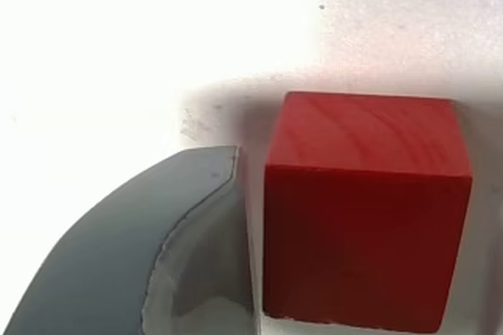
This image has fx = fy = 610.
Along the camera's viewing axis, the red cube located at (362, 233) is 12.1 centimetres out.
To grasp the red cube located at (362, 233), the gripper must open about 3.9 centimetres.
